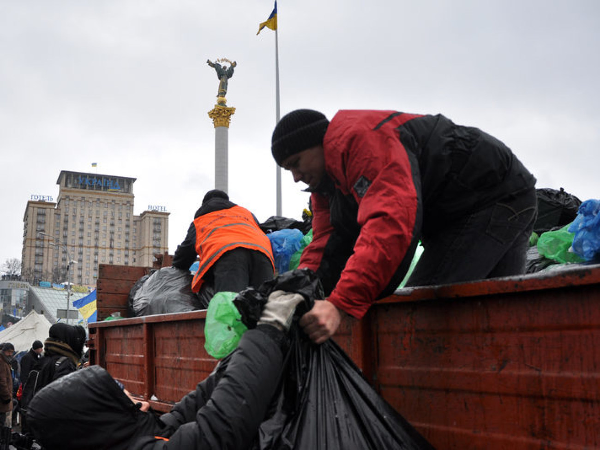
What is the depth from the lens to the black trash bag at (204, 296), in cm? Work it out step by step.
Edge pixels: (212, 286), (200, 308)
Physical size across the line of sight ≈ 20.7 cm
Size in the image = √((212 − 200)² + (308 − 286)²) = 25 px
Focal length ≈ 570 px
Depth = focal length × physical size ÷ size in the image = 570 × 20.7 ÷ 25 = 472.0 cm
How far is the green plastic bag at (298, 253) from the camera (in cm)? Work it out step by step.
Edge pixels: (312, 229), (290, 270)
Physical size across the line of sight ≈ 42.1 cm
Size in the image = √((312 − 290)² + (270 − 229)²) = 47 px
Depth = focal length × physical size ÷ size in the image = 570 × 42.1 ÷ 47 = 510.6 cm
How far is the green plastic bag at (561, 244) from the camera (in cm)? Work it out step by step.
Edge pixels: (536, 248), (573, 236)
Physical size across the line of sight ≈ 25.6 cm
Size in the image = √((573 − 536)² + (248 − 236)²) = 39 px
Depth = focal length × physical size ÷ size in the image = 570 × 25.6 ÷ 39 = 374.2 cm
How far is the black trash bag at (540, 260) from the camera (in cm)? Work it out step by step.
Edge pixels: (526, 263), (556, 264)
Physical size across the line of sight ≈ 21.2 cm
Size in the image = √((556 − 526)² + (264 − 263)²) = 30 px
Depth = focal length × physical size ÷ size in the image = 570 × 21.2 ÷ 30 = 402.8 cm
